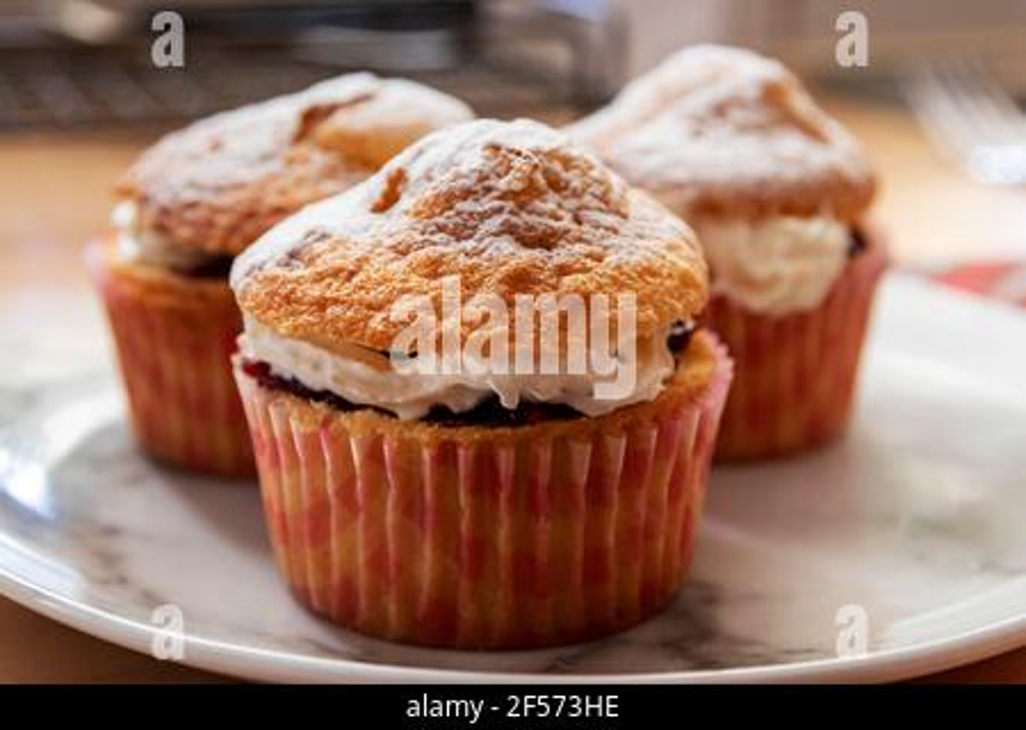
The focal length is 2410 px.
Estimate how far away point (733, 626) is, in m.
0.347
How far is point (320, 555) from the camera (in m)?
0.345
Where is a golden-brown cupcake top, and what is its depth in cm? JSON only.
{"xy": [470, 236], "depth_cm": 32.9}
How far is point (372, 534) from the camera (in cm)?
33.9
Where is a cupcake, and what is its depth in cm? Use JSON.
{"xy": [479, 395], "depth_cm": 32.7}
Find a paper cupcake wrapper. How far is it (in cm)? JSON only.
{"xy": [484, 523], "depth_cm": 33.2}
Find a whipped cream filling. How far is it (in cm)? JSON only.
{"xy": [454, 386], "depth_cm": 32.5}
